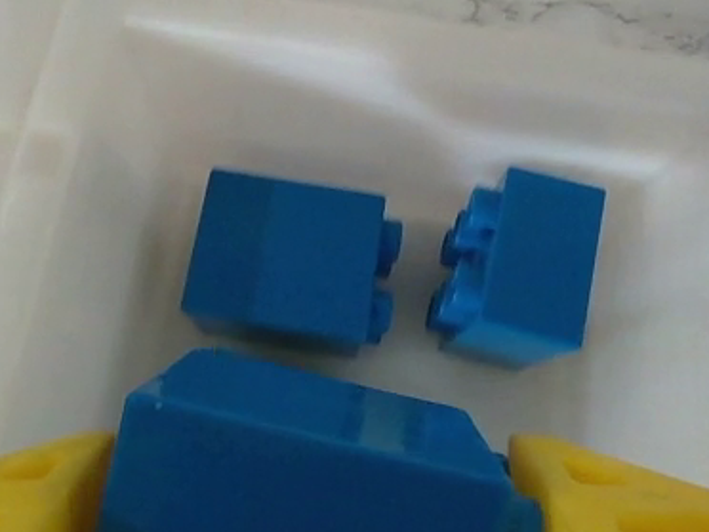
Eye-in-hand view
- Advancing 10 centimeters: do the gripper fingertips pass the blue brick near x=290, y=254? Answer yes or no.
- Yes.
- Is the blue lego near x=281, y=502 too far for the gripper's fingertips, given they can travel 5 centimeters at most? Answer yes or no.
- No.
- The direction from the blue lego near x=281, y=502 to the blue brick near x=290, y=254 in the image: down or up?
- Up.
